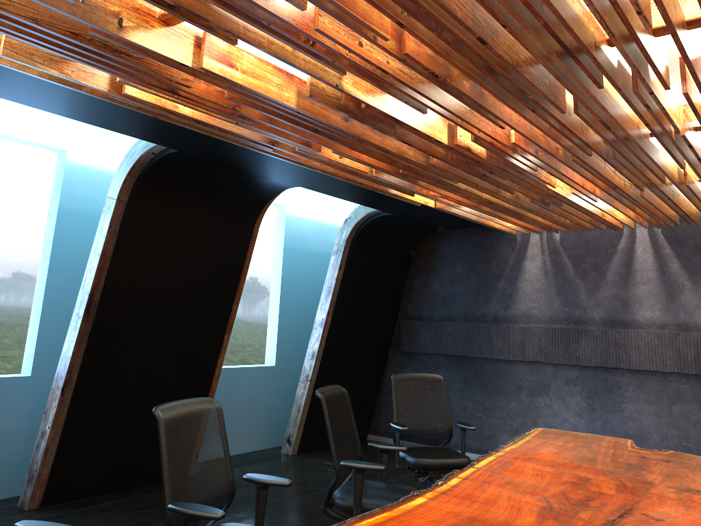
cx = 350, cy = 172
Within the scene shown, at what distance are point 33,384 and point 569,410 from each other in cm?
596

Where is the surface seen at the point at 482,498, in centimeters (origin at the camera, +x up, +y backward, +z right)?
(-172, -317, 70)

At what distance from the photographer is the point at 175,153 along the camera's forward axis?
17.0ft

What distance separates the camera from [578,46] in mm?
2796

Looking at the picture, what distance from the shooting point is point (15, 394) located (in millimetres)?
5584

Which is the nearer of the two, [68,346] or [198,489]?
[198,489]

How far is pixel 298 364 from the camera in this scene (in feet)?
28.3

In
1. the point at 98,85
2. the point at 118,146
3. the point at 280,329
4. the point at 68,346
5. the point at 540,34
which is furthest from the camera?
the point at 280,329

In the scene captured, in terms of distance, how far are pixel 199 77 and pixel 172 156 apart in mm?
2214

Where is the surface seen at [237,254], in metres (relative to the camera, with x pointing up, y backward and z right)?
(-0.88, -6.45, -1.21)

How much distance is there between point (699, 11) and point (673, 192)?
3.37 metres

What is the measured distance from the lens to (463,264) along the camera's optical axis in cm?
857

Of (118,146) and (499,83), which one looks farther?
(118,146)

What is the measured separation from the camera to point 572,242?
771cm

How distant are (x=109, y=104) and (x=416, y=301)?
19.7ft

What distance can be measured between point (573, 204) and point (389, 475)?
3701mm

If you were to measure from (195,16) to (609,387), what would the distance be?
263 inches

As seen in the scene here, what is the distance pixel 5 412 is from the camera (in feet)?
18.1

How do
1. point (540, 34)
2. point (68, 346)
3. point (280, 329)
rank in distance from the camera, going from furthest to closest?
1. point (280, 329)
2. point (68, 346)
3. point (540, 34)

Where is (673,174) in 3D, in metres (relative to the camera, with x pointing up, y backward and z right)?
(-0.01, -4.93, 2.66)

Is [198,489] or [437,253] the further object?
[437,253]

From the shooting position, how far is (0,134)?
5.77 metres

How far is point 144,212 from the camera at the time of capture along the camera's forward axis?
553cm
